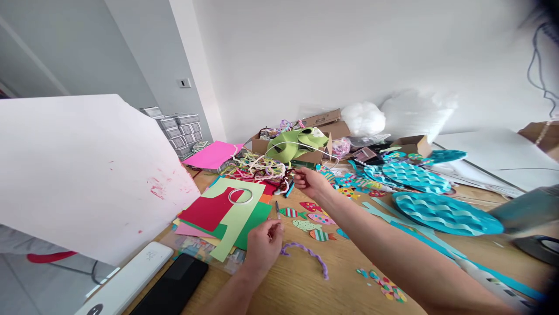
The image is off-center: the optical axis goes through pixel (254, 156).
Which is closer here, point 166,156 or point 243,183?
point 166,156

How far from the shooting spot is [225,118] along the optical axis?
4.468 ft

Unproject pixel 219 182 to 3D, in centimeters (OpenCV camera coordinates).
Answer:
(-14.9, 14.4, 57.5)

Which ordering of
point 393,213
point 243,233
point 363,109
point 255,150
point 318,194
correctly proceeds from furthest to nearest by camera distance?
point 363,109
point 255,150
point 393,213
point 243,233
point 318,194

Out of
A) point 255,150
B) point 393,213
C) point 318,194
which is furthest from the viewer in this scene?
point 255,150

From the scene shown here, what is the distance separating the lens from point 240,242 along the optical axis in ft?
1.118

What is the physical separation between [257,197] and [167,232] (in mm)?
286

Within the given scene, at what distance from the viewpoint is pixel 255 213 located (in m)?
0.414

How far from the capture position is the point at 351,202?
269 millimetres

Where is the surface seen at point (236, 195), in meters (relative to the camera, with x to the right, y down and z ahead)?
(-0.068, 0.185, 0.493)

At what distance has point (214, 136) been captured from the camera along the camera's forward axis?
1332 mm

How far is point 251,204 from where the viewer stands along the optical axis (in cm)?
44.8

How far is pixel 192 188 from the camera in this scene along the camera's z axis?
46.7 cm

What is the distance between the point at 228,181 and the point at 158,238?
0.297m

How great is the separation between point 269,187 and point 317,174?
238mm

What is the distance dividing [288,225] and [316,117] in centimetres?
89.3

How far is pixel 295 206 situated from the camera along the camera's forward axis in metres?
0.451

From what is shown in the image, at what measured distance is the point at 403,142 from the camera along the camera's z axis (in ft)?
2.308

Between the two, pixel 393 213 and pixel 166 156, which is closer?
pixel 166 156

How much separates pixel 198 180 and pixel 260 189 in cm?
30.0

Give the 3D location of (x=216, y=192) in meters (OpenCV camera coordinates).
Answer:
(-0.147, 0.178, 0.523)

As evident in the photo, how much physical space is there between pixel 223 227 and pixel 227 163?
350 mm

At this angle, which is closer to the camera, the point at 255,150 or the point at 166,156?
the point at 166,156
